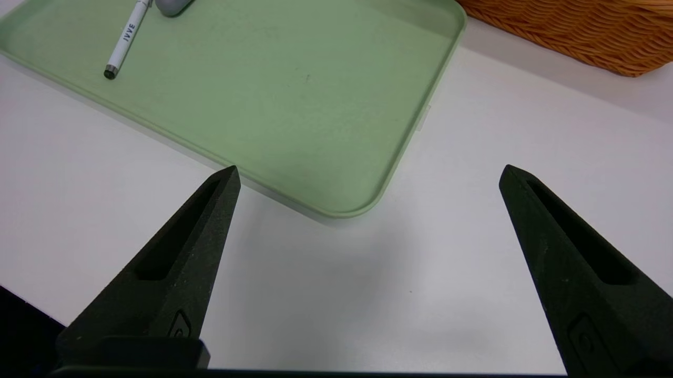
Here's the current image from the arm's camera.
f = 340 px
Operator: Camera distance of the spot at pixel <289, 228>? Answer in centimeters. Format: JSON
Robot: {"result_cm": 25.4}
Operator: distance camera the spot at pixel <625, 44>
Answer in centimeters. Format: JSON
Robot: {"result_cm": 29.5}
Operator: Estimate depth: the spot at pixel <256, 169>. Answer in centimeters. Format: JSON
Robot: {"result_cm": 27.1}
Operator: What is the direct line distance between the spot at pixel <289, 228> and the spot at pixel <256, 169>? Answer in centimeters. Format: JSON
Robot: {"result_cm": 5.6}
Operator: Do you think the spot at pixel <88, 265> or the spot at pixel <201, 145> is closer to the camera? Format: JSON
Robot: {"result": "spot at pixel <88, 265>"}
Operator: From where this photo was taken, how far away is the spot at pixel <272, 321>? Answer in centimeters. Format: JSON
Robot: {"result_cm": 22.8}
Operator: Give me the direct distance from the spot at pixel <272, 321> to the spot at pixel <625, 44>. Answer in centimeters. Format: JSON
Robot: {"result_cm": 37.1}
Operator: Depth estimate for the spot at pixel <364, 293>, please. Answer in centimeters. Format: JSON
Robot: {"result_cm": 23.7}
